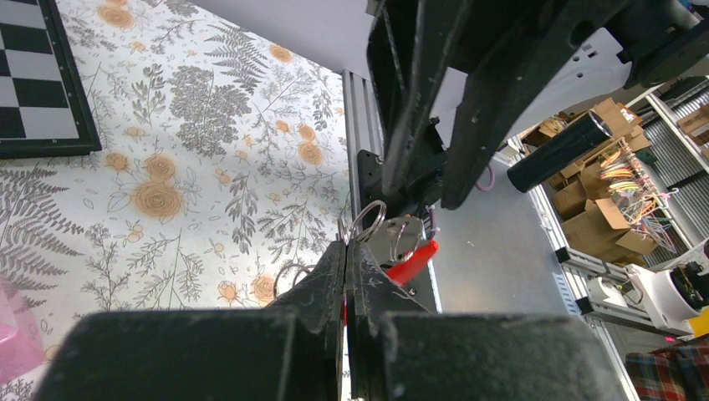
Which is farther from the spot the photo was taken from, point column 641, row 151 or point column 605, row 321? Answer: Point column 641, row 151.
Of point column 514, row 209 and point column 124, row 83, which sits deeper in the scene? Answer: Point column 514, row 209.
Point column 303, row 119 is less than 780 mm from camera, true? (yes/no) Answer: Yes.
Check whether point column 281, row 246 lies at a greater depth than point column 507, row 58. (yes/no) Answer: Yes.
What distance is there between point column 507, row 58 and point column 303, row 119? Answer: 446 mm.
